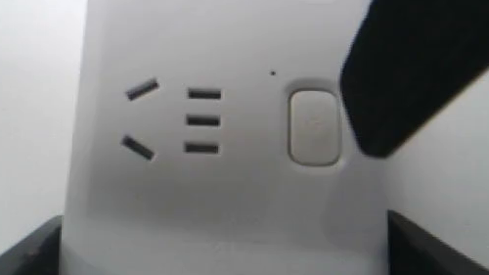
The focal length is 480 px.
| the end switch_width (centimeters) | 1.1 |
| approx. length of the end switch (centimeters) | 1.7 |
